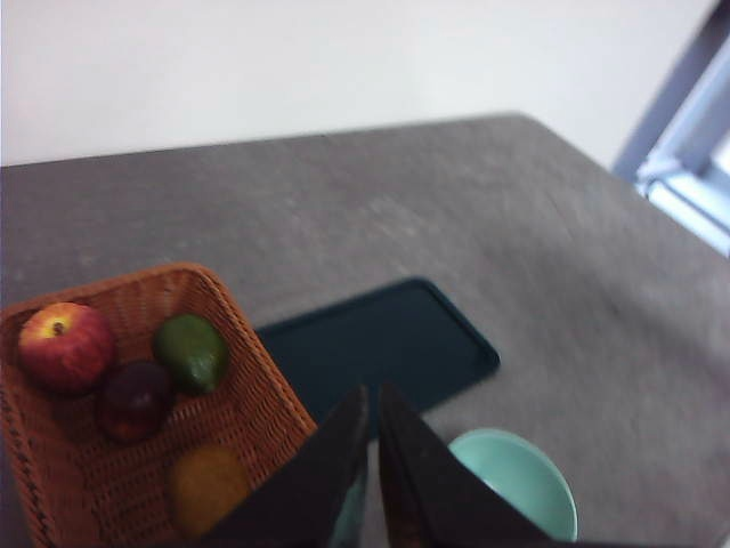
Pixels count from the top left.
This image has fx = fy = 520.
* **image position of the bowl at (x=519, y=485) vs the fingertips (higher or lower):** Lower.
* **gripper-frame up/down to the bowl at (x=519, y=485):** 27.5 centimeters down.
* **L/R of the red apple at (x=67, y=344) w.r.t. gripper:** Left.
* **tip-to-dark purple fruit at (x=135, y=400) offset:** 18.5 centimeters left, 16.1 centimeters down, 23.8 centimeters forward.
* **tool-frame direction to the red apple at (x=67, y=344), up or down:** Down.
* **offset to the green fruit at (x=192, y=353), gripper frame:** 15.8 centimeters left, 15.0 centimeters down, 29.2 centimeters forward.
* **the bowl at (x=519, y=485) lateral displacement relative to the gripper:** 13.2 centimeters right.
